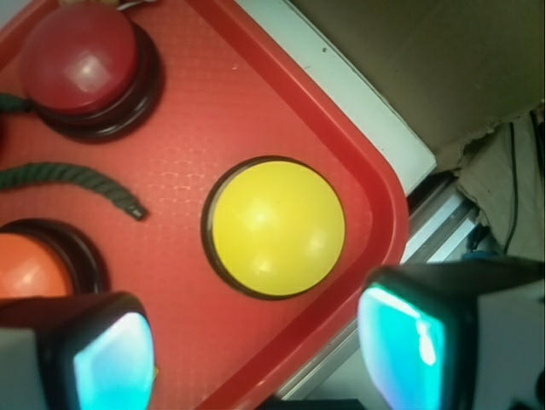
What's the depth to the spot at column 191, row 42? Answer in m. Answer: roughly 0.189 metres
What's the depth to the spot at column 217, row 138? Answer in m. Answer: roughly 0.185 metres
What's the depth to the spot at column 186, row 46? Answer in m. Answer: roughly 0.188 metres
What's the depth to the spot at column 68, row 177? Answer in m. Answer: roughly 0.166 metres
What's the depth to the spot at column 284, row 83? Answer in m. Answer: roughly 0.181 metres
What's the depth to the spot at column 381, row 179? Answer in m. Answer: roughly 0.171 metres
